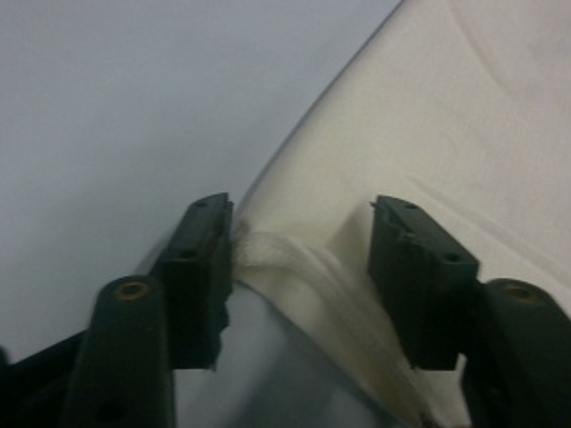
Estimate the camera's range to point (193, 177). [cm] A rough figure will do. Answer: Somewhere near 12 centimeters.
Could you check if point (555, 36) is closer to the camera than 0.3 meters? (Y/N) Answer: Y
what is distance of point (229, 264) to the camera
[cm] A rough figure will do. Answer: Approximately 9 centimeters.
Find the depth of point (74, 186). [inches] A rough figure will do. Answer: Depth: 4 inches.
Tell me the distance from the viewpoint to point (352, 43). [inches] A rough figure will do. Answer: It's about 6 inches away.
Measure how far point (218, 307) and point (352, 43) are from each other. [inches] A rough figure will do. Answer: Around 4 inches, point to point.
